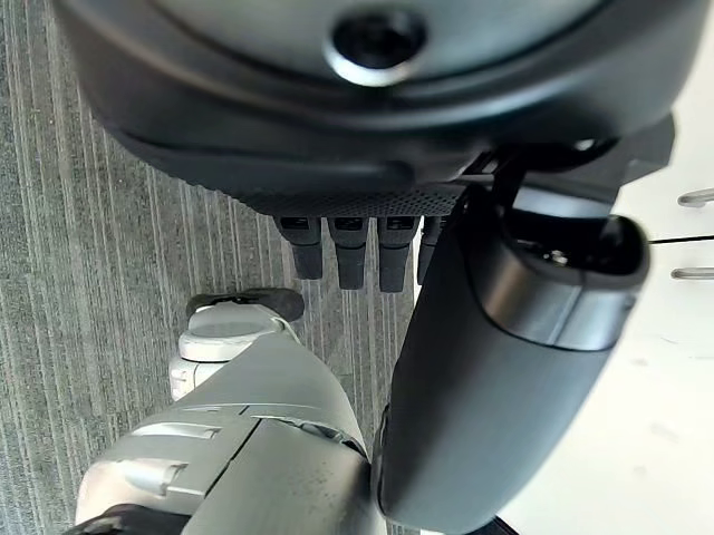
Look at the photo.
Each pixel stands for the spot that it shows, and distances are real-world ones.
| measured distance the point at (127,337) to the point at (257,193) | 59.9 cm |
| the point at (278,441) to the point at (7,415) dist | 66.1 cm |
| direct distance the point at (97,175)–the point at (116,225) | 7.7 cm |
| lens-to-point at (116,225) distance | 52.1 cm |
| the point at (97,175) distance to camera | 50.5 cm |
